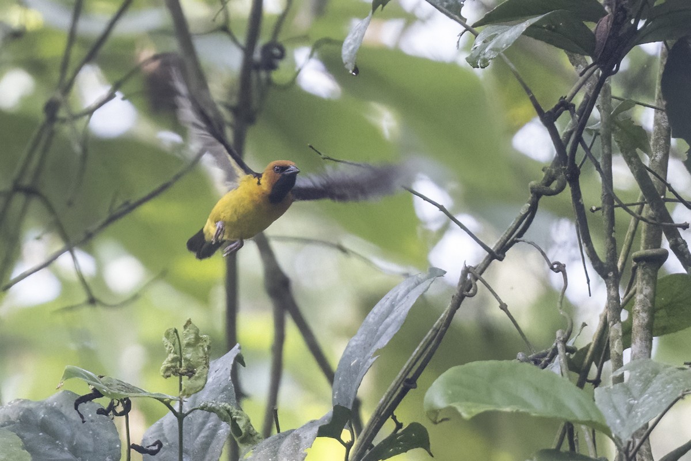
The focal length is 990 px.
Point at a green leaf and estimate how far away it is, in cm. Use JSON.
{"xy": [510, 392], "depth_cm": 78.9}
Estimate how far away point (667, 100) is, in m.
1.063
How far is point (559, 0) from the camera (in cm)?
90.9
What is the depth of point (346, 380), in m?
0.984
